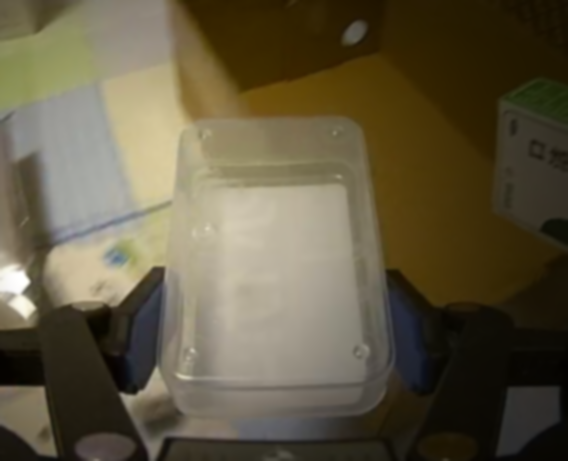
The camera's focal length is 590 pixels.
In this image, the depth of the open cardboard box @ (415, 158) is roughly forty-seven centimetres.
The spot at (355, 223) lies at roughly fifteen centimetres from the camera.
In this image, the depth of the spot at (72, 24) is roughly fifty-nine centimetres.
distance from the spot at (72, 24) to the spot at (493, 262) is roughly fifty centimetres
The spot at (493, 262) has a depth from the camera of forty-one centimetres.
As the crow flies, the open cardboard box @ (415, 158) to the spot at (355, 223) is thirty-four centimetres.
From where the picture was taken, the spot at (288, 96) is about fifty-one centimetres away.
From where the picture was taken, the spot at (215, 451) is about six centimetres away.
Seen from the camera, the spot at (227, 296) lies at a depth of fourteen centimetres.
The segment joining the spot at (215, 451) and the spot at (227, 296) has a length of eight centimetres.
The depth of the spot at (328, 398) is thirteen centimetres.
